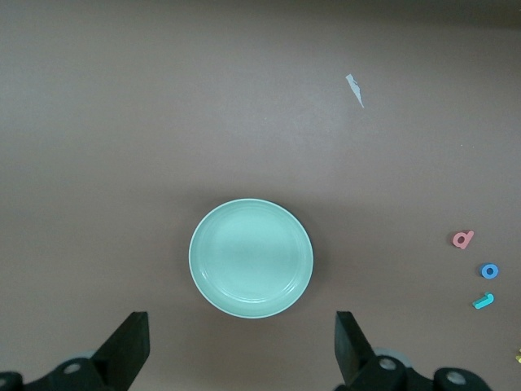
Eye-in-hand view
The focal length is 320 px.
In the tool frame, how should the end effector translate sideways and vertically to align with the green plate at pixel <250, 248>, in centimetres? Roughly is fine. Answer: left: 1 cm, then down: 5 cm
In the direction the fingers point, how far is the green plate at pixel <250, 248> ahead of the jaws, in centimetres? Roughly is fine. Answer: 35 cm
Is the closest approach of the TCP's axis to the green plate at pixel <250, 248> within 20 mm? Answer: no
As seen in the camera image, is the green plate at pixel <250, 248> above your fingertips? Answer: yes
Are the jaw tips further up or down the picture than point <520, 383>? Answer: up
